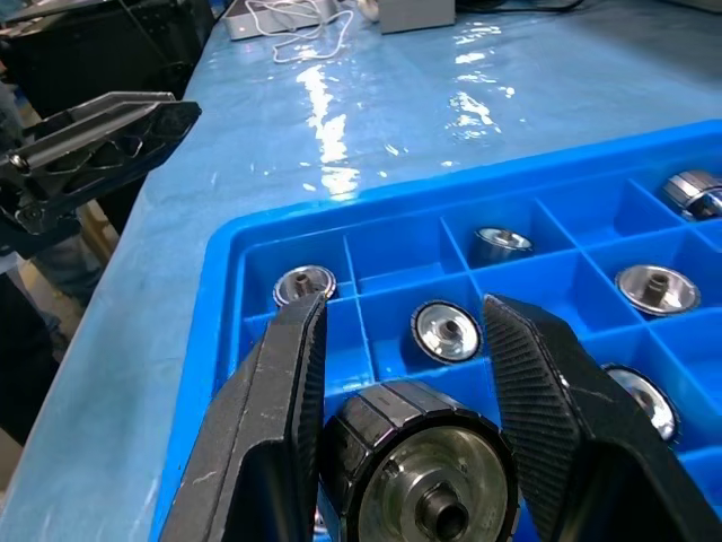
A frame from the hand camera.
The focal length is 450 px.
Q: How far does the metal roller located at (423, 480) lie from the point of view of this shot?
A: about 8cm
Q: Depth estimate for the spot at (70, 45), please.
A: about 80cm
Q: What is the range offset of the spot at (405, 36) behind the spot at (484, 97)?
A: about 23cm
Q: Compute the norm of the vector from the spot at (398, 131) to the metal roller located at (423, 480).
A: about 40cm
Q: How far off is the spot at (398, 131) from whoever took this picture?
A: about 43cm
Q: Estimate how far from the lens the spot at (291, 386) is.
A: about 7cm
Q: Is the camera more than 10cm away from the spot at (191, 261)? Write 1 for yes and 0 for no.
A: 1
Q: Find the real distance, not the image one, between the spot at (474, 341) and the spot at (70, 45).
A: about 95cm
